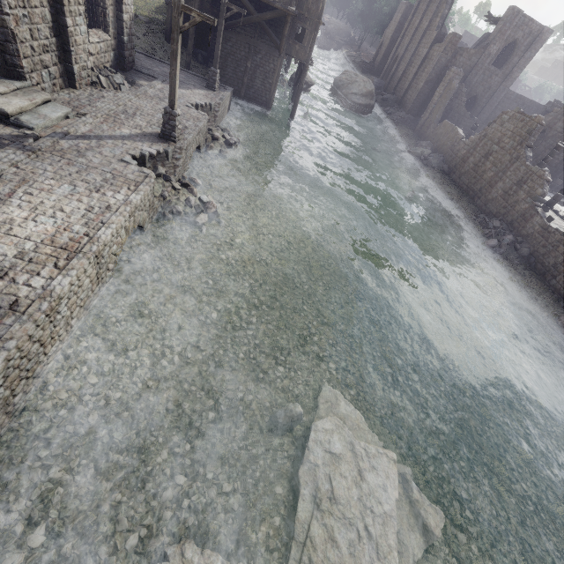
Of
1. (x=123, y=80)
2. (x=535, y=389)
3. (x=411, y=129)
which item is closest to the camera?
(x=535, y=389)

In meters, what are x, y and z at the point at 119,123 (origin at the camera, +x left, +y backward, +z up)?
(7.19, -12.48, 7.00)

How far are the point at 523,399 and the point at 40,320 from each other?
17327mm

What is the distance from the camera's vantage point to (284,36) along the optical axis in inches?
848

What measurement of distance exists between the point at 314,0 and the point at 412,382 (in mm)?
27001

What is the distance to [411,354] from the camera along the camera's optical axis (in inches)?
471

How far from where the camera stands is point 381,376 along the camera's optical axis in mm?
10586

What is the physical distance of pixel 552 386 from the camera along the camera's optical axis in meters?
13.1

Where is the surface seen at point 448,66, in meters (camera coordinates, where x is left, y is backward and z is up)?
(-20.91, -35.50, 27.12)

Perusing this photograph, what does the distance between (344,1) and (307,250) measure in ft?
318

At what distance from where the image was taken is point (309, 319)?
37.0 feet

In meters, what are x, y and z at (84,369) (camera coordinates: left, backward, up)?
(4.95, -7.06, -2.19)

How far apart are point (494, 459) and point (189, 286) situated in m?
12.3

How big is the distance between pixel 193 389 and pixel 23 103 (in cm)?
1195

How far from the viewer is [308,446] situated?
25.2ft

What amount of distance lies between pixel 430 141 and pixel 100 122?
34.8 metres

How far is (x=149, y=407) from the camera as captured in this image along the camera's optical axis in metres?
7.14

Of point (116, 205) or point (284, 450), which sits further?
point (116, 205)

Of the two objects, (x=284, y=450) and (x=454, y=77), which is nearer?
(x=284, y=450)

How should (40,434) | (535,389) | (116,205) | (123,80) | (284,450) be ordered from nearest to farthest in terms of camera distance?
(40,434) → (284,450) → (116,205) → (535,389) → (123,80)

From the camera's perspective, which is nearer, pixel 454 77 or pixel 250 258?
pixel 250 258

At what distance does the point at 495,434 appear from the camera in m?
10.6

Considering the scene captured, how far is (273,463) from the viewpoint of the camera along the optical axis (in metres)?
7.39
